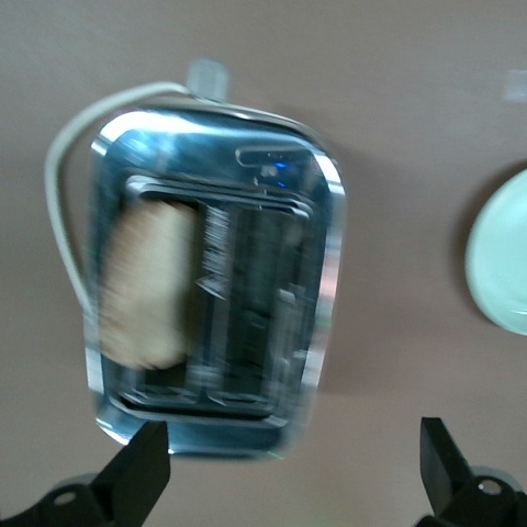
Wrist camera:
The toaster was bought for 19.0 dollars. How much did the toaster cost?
19.0 dollars
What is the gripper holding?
Nothing is held, as the black jaws are open and apart.
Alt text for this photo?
A blurry overhead view of a chrome toaster with bread on it and a pale green plate at the right edge.
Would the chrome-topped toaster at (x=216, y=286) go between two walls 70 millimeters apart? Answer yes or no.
no
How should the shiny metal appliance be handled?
Avoid touching its metal top, which may be hot, and keep the cord from snagging.
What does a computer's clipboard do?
It temporarily stores copied or cut data so it can be pasted elsewhere.
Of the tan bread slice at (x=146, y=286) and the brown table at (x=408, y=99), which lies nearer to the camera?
the tan bread slice
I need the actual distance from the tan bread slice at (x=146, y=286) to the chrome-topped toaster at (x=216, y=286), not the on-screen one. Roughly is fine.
~46 millimeters
